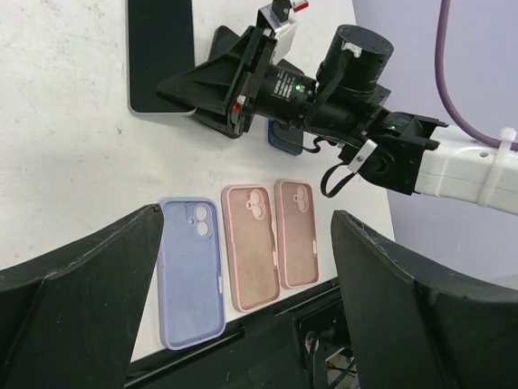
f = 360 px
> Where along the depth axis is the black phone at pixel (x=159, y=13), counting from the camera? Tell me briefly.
Roughly 40.9 cm.
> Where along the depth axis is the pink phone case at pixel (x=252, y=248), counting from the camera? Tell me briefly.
Roughly 45.1 cm.
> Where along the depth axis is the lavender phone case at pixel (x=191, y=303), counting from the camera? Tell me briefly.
Roughly 37.9 cm.
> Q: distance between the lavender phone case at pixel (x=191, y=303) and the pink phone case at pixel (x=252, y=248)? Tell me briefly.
Straight line: 10.6 cm.
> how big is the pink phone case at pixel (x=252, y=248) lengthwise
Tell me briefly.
Roughly 15.1 cm at its longest.
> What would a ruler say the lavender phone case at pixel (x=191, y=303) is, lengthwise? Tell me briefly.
Roughly 15.3 cm.
